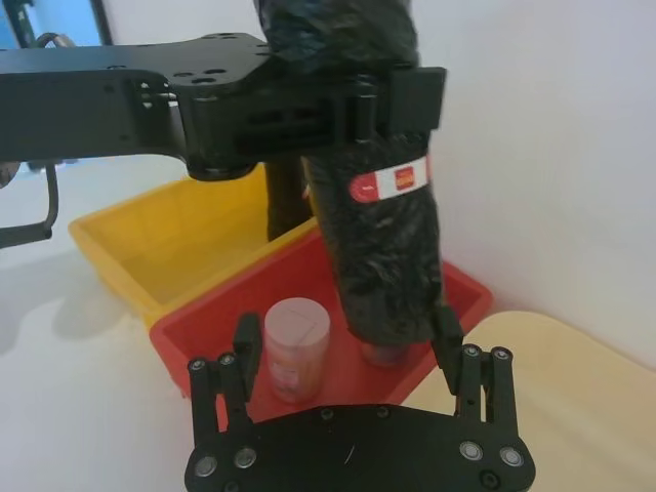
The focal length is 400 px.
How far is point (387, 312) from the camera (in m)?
0.164
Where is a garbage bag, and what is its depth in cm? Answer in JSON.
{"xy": [372, 190], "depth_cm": 15.2}
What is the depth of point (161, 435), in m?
0.317
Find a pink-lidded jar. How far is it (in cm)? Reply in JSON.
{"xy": [297, 323], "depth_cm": 30.2}
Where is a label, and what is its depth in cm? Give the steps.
Pixel: (404, 178)
Endpoints: (350, 193), (429, 171)
Apparent size = sqrt((429 - 350)^2 + (193 - 171)^2) = 82 px
Real size ≈ 3.2 cm
Depth = focal length * real size / apparent size = 400 * 3.2 / 82 = 15.6 cm
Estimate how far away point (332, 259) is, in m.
0.170
